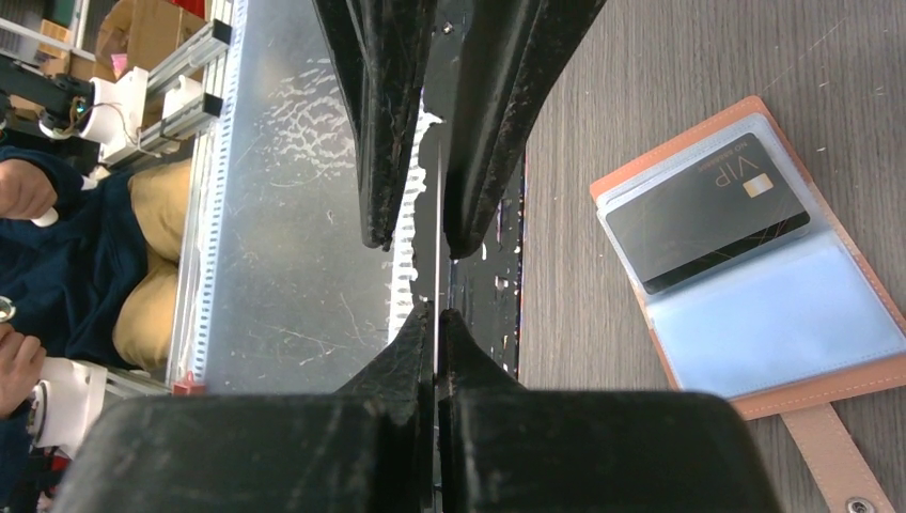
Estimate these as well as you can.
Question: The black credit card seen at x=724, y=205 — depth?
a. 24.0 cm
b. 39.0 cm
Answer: a.

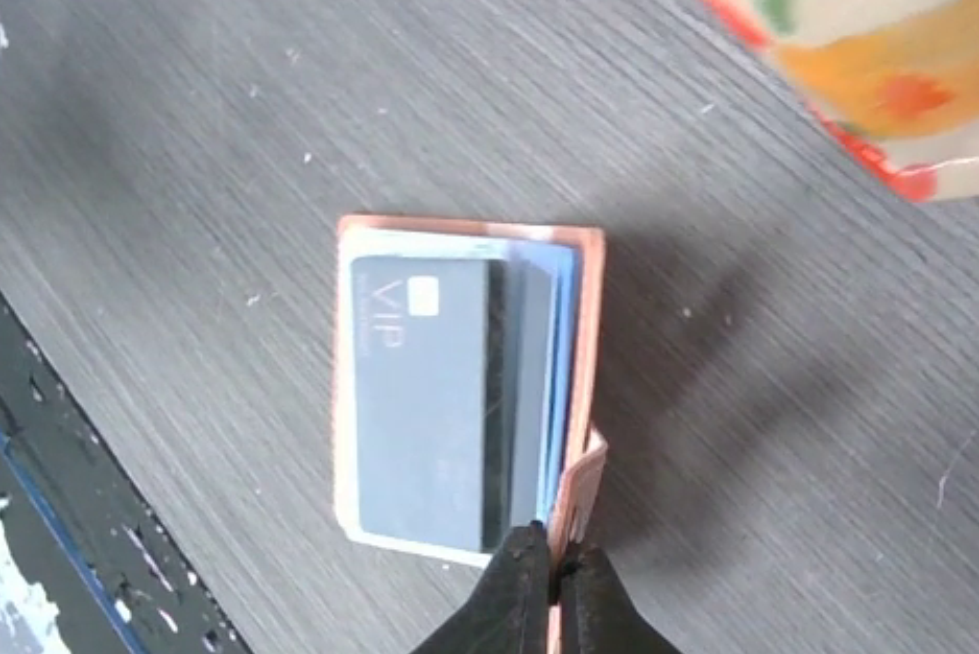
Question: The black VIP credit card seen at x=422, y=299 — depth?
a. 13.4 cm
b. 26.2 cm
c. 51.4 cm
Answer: b.

